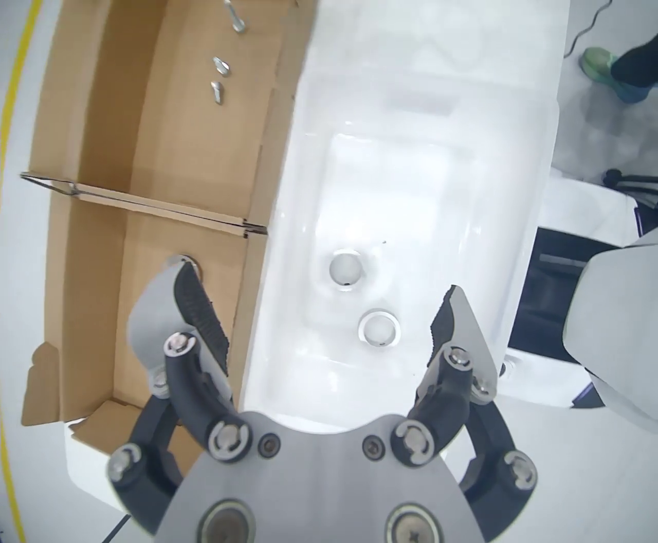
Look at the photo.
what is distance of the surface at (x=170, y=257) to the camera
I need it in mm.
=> 320 millimeters.
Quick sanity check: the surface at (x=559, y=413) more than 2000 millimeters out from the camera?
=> Nope.
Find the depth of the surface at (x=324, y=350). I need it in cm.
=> 30.6 centimeters.
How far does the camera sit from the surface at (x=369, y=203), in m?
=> 0.282 meters.
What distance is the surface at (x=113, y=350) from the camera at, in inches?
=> 13.8 inches.
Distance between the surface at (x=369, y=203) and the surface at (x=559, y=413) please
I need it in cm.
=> 130.6 centimeters.
